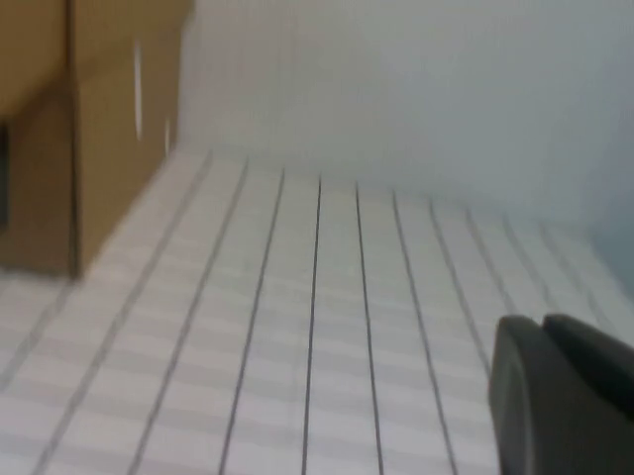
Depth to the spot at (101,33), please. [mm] 468
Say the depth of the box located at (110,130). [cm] 50.7
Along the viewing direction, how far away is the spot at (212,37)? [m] 0.671
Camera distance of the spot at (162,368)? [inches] 14.6
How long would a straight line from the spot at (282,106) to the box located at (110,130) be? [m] 0.240
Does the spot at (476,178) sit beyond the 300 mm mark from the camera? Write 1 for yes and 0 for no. 1
